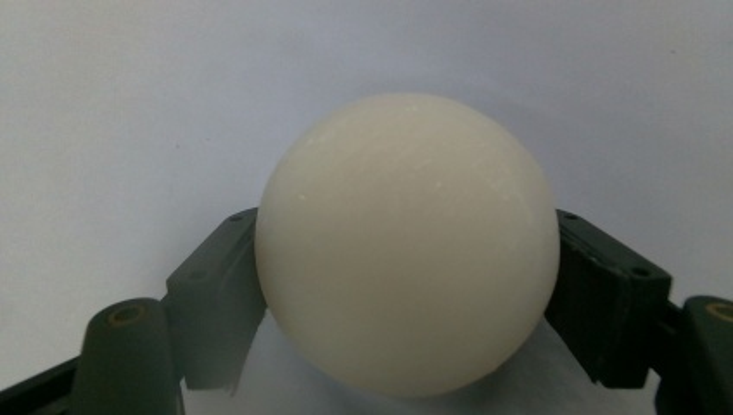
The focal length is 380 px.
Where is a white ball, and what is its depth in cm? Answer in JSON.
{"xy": [408, 241], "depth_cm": 6.7}
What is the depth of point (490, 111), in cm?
11.5
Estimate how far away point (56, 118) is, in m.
0.14
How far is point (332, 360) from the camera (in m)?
0.07
